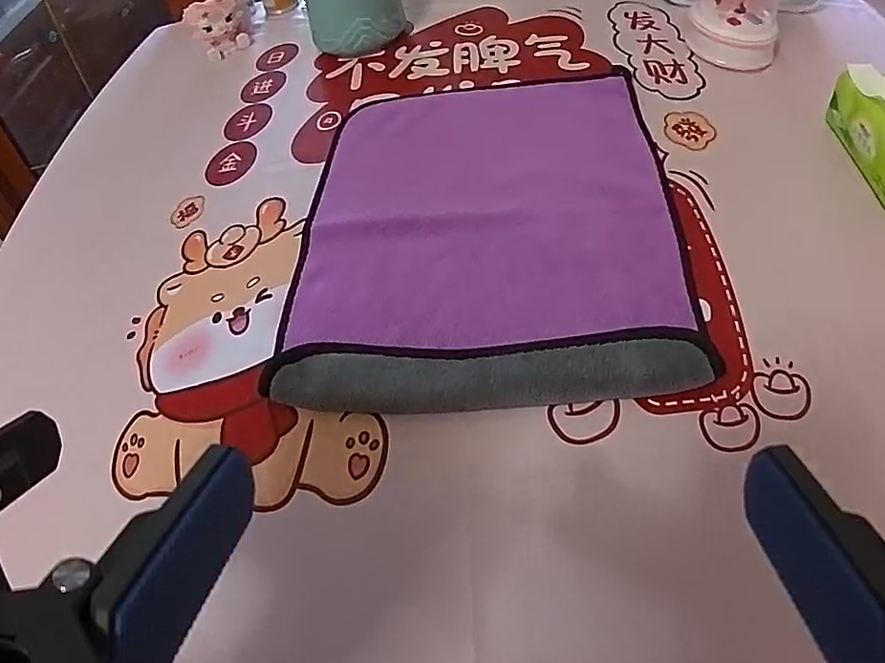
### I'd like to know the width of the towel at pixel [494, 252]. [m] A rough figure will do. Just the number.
0.29

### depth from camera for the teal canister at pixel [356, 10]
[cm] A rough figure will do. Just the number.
58

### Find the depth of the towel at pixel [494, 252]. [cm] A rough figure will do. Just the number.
43

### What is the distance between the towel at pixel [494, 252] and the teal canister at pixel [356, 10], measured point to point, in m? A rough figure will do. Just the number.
0.35

